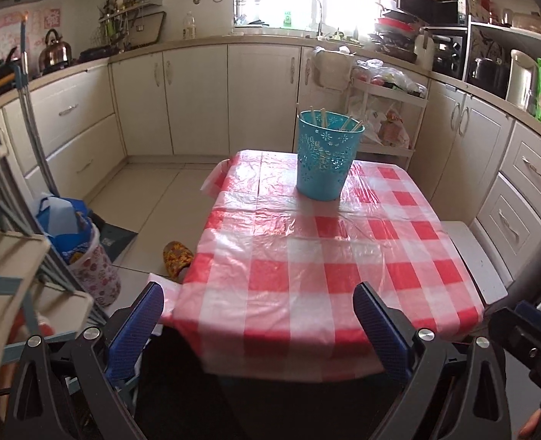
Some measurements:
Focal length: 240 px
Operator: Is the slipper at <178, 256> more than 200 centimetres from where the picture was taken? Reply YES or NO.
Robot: NO.
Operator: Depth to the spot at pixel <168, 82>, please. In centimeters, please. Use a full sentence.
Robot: The camera's distance to the spot at pixel <168, 82> comes out to 106.1 centimetres.
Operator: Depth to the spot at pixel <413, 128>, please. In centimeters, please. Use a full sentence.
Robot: The spot at pixel <413, 128> lies at roughly 101.5 centimetres from the camera.
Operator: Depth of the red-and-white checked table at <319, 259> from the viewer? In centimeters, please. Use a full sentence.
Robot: The picture puts the red-and-white checked table at <319, 259> at a depth of 35.9 centimetres.
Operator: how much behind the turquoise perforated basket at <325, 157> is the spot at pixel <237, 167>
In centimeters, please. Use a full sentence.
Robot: How much farther the spot at pixel <237, 167> is than the turquoise perforated basket at <325, 157> from the camera: 14.6 centimetres.
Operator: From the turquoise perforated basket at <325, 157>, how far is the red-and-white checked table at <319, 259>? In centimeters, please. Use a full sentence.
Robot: Between the turquoise perforated basket at <325, 157> and the red-and-white checked table at <319, 259>, the distance is 18.4 centimetres.
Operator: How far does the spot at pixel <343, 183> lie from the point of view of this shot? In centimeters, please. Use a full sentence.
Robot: The spot at pixel <343, 183> appears at a camera distance of 47.0 centimetres.
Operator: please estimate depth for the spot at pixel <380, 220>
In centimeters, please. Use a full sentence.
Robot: The scene depth at the spot at pixel <380, 220> is 44.5 centimetres.
